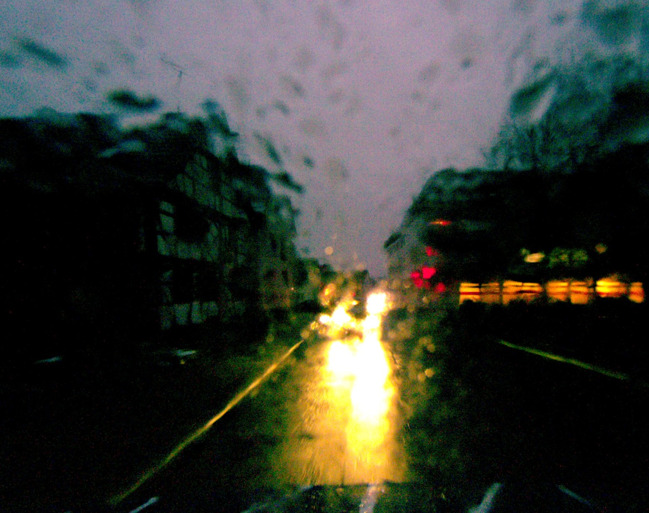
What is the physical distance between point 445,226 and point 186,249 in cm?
3209

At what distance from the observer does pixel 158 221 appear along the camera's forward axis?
1239 cm

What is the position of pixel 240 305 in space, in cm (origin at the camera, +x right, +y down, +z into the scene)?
(-406, 240, 1846)

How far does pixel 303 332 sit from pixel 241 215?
6.41m

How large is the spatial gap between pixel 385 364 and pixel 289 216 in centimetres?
2000

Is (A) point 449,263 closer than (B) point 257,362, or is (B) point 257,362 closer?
(B) point 257,362

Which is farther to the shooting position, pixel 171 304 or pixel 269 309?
pixel 269 309

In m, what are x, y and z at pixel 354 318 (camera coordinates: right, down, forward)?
(1.34, 2.74, 16.07)

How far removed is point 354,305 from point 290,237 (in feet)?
41.2

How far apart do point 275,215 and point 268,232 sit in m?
1.80

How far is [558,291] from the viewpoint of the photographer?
31.3 m

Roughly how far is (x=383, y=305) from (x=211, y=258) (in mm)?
36574

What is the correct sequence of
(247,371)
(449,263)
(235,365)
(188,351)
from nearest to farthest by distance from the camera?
(247,371) < (235,365) < (188,351) < (449,263)

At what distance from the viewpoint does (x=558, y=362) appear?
748 centimetres

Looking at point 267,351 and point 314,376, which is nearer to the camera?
point 314,376

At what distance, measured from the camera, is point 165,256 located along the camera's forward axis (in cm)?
1267

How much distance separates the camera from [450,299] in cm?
3450

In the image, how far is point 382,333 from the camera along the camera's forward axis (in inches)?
656

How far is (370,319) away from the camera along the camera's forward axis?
16.2 meters

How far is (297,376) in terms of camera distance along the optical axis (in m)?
7.93

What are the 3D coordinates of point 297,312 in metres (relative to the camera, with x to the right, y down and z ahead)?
(-2.04, 4.43, 29.05)

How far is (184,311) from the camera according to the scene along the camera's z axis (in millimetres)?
13620

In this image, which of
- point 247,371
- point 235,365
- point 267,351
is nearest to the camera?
point 247,371
